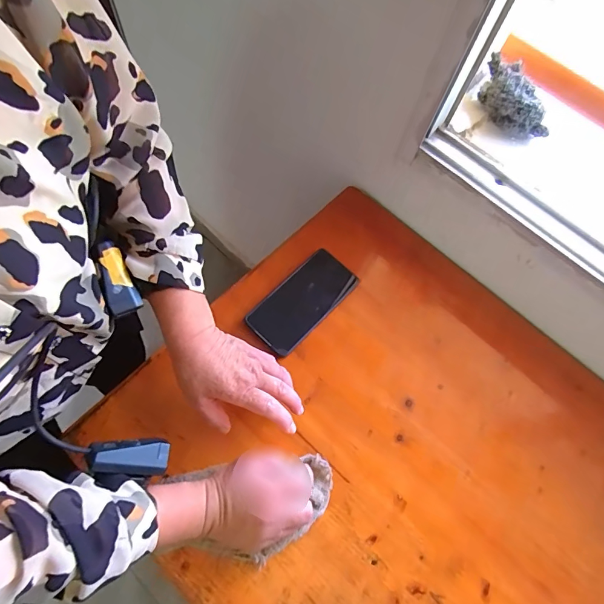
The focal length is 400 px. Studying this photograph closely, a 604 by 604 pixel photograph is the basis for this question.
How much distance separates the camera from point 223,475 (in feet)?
1.399

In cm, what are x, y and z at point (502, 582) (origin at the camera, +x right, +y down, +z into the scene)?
(22.6, 31.6, 45.0)

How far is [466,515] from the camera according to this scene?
0.473 metres

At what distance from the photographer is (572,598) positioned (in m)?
0.451

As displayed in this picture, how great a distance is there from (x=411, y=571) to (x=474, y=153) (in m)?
0.524

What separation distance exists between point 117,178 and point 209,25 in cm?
29.2

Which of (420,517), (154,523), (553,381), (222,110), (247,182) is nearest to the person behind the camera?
(154,523)

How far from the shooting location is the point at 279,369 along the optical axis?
1.500ft

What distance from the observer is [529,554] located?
0.462 metres

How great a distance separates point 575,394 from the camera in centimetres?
54.2

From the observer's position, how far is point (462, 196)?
52.9 centimetres

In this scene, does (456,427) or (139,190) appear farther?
(456,427)

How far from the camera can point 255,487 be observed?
0.415 m

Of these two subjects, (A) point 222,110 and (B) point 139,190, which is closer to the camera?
(B) point 139,190

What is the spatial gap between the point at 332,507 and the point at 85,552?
263 mm

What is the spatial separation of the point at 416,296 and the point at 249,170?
358mm

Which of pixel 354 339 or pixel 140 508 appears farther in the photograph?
pixel 354 339

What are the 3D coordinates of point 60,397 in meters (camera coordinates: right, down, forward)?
(-0.239, 0.095, 0.395)

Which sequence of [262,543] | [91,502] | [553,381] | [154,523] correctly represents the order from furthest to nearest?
[553,381] → [262,543] → [154,523] → [91,502]

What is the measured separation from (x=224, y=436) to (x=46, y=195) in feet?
1.097

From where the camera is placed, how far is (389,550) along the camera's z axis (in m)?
0.454

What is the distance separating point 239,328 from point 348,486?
236 mm

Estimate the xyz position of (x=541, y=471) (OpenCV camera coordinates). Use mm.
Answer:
(300, 212, 501)
